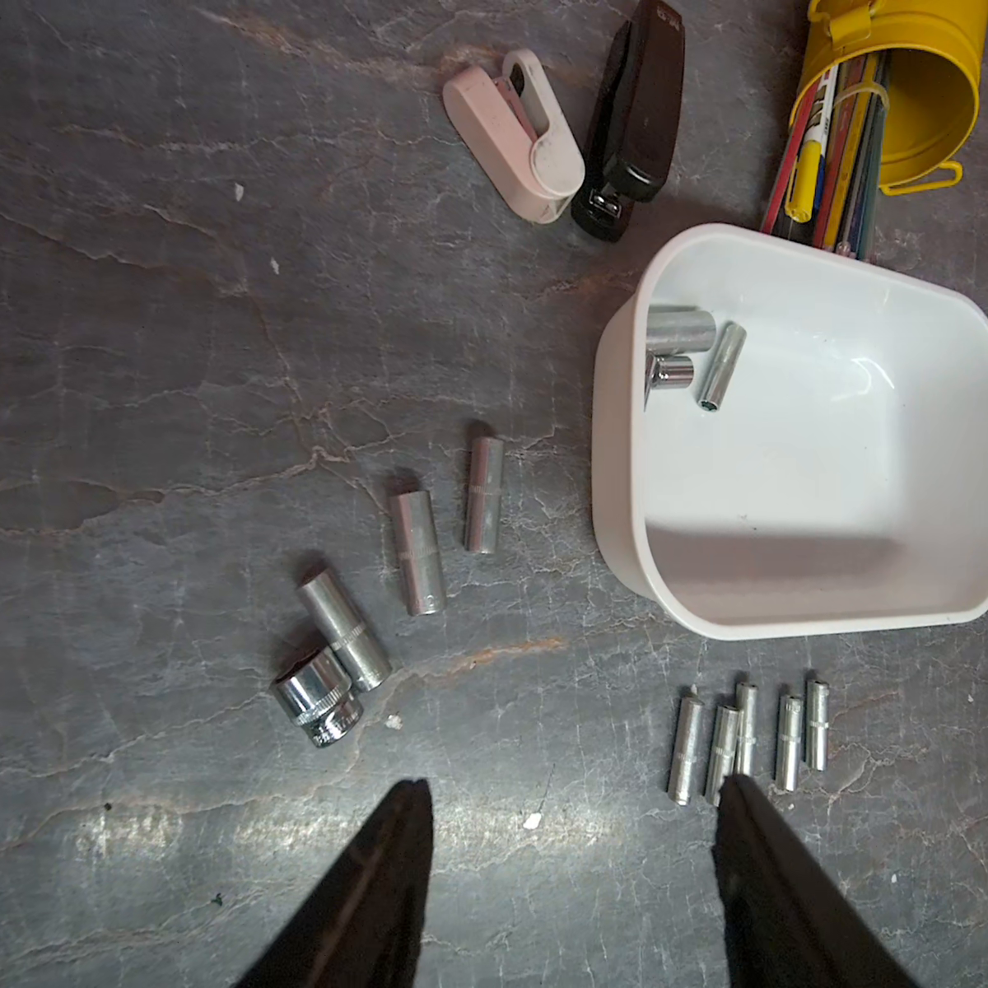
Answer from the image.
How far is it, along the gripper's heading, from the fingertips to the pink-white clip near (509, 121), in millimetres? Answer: The pink-white clip near (509, 121): 225 millimetres.
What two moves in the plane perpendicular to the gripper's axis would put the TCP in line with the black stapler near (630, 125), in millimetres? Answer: Go 26 millimetres right and 112 millimetres up.
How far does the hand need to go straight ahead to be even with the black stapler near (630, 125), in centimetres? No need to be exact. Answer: 23 centimetres.
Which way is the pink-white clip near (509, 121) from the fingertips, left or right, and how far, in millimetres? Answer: 28 millimetres left or so.
